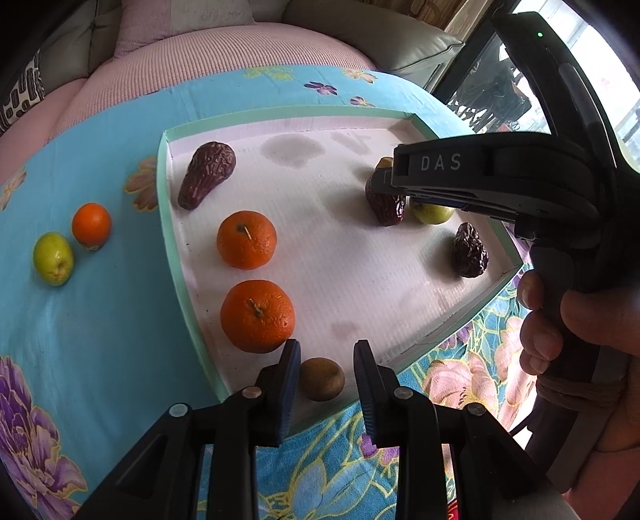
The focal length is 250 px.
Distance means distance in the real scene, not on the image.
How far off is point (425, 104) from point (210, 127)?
399 millimetres

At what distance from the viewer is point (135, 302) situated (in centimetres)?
12.5

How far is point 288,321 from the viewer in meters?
0.124

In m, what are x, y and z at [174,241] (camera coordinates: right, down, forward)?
(-0.090, -0.024, 0.125)

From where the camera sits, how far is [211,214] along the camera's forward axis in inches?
6.28

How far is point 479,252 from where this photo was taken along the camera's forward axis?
0.179 m

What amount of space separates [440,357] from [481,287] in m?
0.094

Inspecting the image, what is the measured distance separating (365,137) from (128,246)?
0.849 ft

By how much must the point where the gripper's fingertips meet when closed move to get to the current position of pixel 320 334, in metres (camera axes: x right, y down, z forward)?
(-0.002, -0.002, 0.021)

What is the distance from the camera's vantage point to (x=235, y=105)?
21.6 centimetres

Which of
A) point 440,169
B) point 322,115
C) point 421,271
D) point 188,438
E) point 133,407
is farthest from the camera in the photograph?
point 322,115

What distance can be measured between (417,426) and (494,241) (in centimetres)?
25.5

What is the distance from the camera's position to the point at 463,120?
106.0cm

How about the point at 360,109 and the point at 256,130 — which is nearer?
the point at 256,130

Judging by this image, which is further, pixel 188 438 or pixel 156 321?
pixel 156 321

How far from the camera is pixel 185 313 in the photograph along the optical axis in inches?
4.23

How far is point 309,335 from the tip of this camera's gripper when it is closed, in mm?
21

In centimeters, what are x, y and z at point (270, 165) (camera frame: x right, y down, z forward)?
(-4.6, -10.0, 19.0)

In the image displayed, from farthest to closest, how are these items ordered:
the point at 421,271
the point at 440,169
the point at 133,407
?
the point at 421,271 > the point at 133,407 > the point at 440,169

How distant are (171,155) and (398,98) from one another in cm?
37.2

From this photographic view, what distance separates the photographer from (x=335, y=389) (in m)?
0.117

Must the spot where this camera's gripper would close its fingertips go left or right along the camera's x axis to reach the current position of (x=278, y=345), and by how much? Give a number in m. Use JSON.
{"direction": "left", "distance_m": 0.023}

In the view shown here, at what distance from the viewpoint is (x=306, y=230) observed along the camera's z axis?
0.175 m

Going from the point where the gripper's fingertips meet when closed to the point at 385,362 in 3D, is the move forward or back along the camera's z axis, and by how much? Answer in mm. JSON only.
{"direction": "forward", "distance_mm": 27}

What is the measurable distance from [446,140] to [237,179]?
0.159 metres

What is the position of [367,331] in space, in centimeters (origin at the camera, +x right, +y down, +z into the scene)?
(2.9, 3.3, 16.1)

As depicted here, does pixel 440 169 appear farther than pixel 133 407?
No
